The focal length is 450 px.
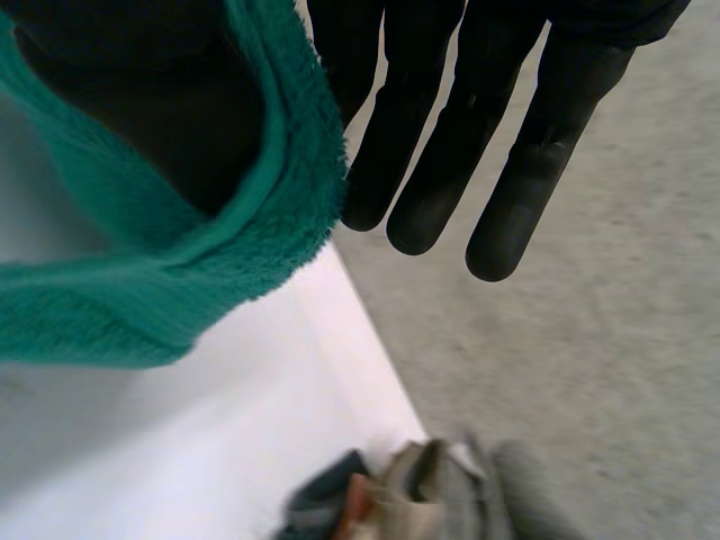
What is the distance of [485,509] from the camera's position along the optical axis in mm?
276

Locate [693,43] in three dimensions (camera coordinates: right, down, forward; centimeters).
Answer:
(39.7, -26.3, 51.7)

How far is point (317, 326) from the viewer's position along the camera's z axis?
1.793 feet

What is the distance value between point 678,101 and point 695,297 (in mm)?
239

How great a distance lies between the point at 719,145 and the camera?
1.701 ft

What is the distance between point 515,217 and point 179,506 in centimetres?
28.9

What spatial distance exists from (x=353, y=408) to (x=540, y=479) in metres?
0.266

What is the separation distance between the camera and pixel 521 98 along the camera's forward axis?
0.589m

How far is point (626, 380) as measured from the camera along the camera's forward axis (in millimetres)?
580

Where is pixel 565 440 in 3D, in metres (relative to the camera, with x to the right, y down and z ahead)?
(0.293, 0.244, 0.616)

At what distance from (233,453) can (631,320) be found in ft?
1.681

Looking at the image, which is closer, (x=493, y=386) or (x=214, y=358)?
(x=214, y=358)

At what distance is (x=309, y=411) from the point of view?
45.4 centimetres

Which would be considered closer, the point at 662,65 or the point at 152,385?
the point at 152,385

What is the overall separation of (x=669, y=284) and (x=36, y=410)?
65.1 centimetres

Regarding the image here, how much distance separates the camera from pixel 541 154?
0.115 meters

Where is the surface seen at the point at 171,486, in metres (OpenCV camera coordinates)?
(-0.122, 0.146, 0.291)

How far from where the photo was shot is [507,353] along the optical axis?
24.90 inches

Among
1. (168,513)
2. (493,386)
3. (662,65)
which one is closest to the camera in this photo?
(168,513)

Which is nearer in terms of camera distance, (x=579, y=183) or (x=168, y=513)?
(x=168, y=513)

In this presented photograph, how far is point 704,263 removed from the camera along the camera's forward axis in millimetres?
536

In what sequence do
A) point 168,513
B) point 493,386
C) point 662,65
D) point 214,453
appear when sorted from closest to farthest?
point 168,513
point 214,453
point 662,65
point 493,386

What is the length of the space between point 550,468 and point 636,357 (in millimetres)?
199
